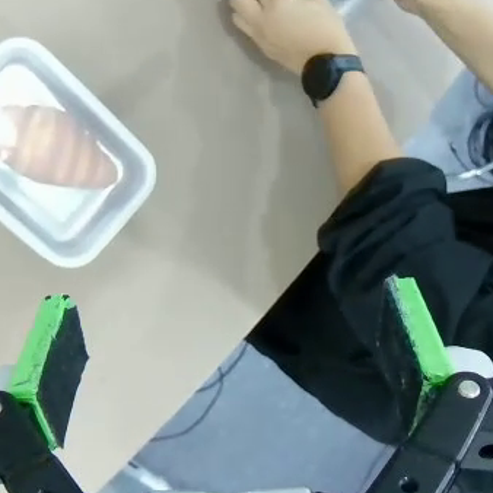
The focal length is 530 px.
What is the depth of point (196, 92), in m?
0.556
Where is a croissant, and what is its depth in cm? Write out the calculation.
Position in the image: (51, 150)
Edges: (48, 182), (68, 113)
Apparent span = sqrt((68 - 48)^2 + (182 - 113)^2) = 72 px
Actual span: about 6.5 cm
Distance = focal length * actual span / apparent span = 530 * 6.5 / 72 = 47.8 cm
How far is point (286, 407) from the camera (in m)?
1.664
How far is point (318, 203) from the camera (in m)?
0.626
